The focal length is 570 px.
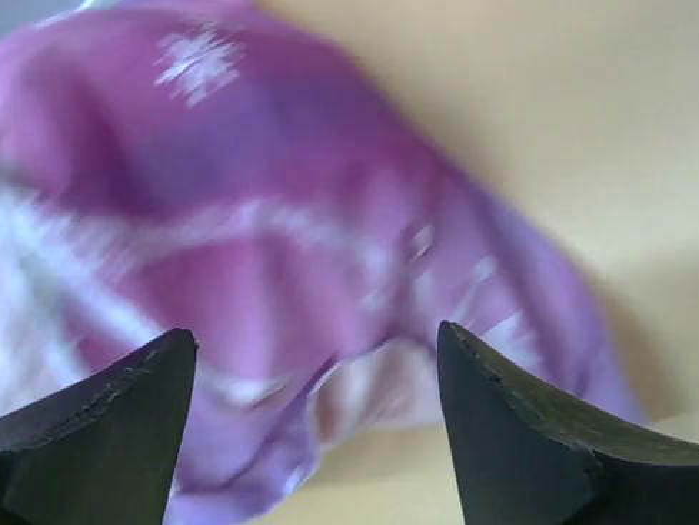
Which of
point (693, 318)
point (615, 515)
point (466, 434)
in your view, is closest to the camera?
point (615, 515)

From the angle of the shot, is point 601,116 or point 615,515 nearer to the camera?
point 615,515

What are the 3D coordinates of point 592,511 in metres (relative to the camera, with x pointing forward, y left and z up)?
(0.061, -0.026, -0.027)

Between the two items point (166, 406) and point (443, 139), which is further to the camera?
point (443, 139)

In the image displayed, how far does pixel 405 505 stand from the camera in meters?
0.334

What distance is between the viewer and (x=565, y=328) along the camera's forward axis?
0.888ft

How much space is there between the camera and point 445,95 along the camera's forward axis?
31.3cm

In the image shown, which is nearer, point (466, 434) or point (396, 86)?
point (466, 434)

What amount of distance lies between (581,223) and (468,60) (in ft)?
0.348

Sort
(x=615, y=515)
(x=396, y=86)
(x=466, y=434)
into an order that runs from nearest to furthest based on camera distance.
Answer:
(x=615, y=515)
(x=466, y=434)
(x=396, y=86)

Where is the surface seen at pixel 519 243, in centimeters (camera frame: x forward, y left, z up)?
(28.4, -8.5, 0.9)

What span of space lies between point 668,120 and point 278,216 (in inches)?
6.97

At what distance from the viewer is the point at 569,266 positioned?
0.275m

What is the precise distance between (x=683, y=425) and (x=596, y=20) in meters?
0.187

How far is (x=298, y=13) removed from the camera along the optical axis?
374 mm

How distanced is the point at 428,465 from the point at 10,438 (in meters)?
0.281

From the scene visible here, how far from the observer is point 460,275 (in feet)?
0.906

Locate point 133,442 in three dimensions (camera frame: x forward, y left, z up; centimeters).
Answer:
(10.3, 4.0, -3.3)

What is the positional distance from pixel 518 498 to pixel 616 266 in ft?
0.673

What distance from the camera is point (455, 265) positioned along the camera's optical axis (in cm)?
27.6

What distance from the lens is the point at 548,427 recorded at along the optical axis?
8.1 centimetres

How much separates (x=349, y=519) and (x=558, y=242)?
21.8 centimetres

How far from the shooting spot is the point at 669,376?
0.824ft
